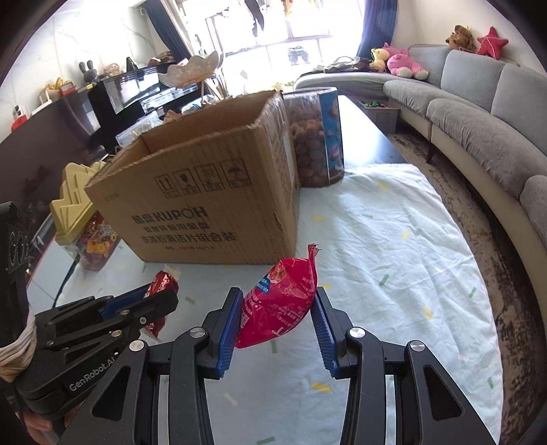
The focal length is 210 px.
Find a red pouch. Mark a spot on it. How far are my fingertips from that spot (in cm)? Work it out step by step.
Where the fingertips would meet: at (278, 293), depth ~ 12.9 cm
Red pouch: at (277, 304), depth ~ 10.0 cm
Ahead = object depth - fingertip depth = 10.0 - 12.9 = -2.9 cm
Right of the fingertips ~ -0.1 cm
Down from the fingertips ~ -0.3 cm
Total distance = sqrt(ahead**2 + right**2 + down**2) = sqrt((-2.9)**2 + (-0.1)**2 + (-0.3)**2) = 2.9 cm
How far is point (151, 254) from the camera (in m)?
0.25
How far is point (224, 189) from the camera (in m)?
0.15
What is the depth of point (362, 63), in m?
1.39
